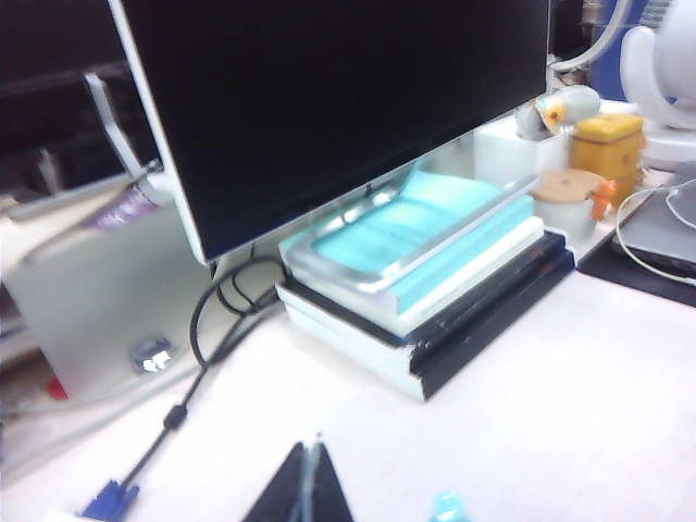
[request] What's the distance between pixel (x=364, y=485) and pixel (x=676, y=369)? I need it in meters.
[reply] That's roughly 0.295 meters.
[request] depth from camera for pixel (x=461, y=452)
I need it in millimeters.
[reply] Maybe 401 millimeters.
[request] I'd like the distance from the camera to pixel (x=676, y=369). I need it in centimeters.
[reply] That's 44.2 centimeters.
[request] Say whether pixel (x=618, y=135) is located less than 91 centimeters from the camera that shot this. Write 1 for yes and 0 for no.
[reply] 1
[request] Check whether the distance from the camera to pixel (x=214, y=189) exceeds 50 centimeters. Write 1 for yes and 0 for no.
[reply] 0
